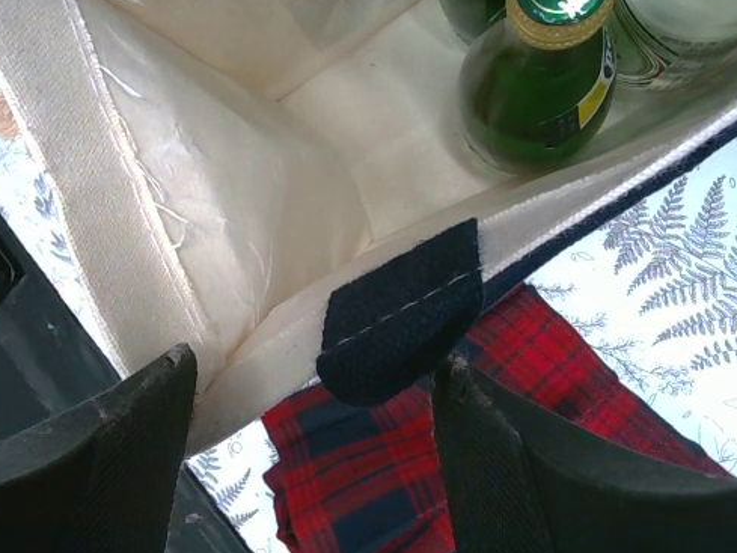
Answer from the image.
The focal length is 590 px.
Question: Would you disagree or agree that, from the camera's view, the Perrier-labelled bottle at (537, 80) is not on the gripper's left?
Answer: agree

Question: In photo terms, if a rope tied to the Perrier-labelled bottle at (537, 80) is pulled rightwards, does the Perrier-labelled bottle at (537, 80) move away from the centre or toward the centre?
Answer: away from the centre

